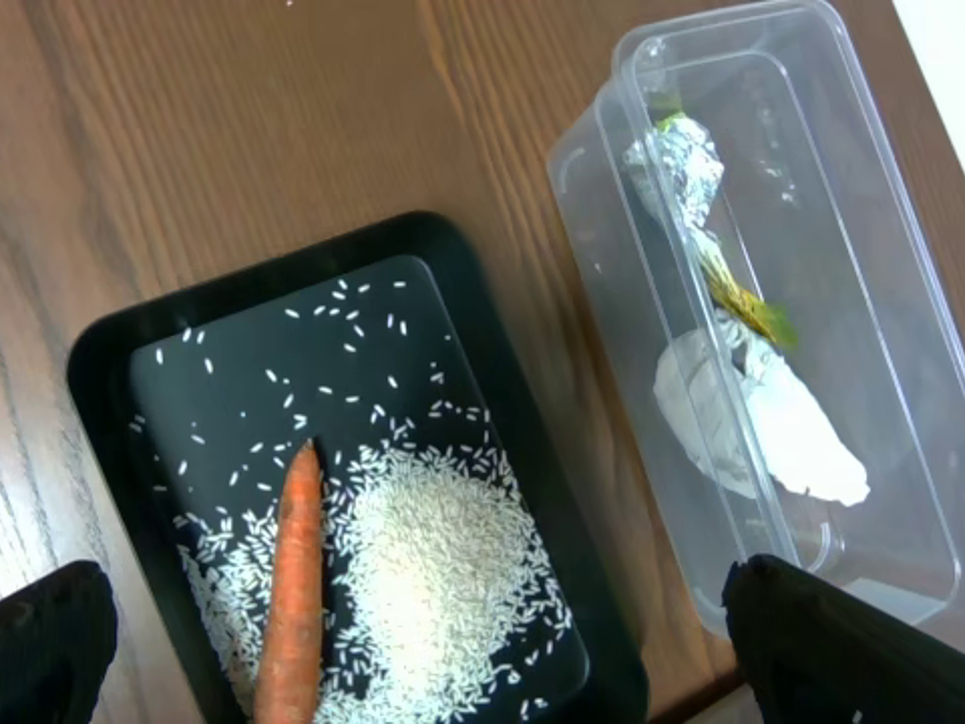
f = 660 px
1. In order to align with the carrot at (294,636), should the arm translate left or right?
left
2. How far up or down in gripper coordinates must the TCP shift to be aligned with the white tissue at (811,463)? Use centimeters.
12.7 cm down
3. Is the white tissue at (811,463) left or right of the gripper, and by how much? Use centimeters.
21.0 cm to the right
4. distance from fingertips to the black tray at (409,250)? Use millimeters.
256 mm
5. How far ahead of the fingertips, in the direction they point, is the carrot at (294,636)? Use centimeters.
13.3 cm
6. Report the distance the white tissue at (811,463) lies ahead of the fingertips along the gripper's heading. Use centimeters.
21.5 cm
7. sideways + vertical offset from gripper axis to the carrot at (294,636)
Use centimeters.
5.3 cm to the left, 16.2 cm down
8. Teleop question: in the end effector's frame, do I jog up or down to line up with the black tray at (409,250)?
down
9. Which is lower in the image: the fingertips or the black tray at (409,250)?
the fingertips
